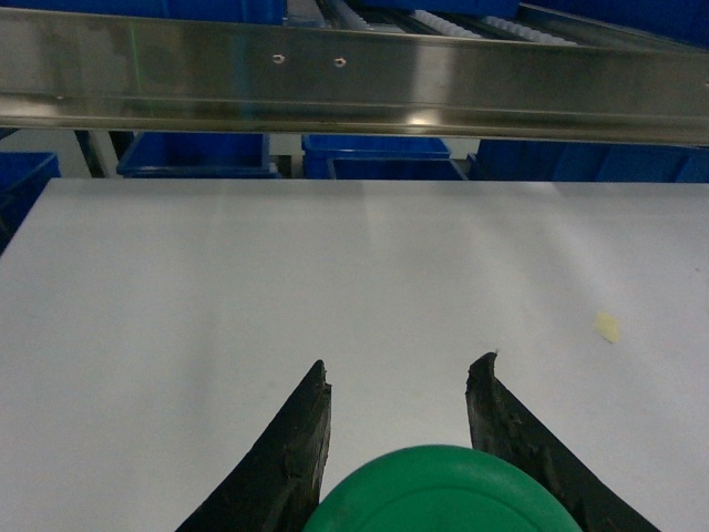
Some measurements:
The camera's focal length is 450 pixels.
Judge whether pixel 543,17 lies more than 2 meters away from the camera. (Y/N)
N
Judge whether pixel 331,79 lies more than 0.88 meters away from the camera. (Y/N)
N
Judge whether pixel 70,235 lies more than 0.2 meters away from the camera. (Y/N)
Y
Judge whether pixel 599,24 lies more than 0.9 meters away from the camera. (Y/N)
N
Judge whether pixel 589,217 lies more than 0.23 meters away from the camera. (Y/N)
Y
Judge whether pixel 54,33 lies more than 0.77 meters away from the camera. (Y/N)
N
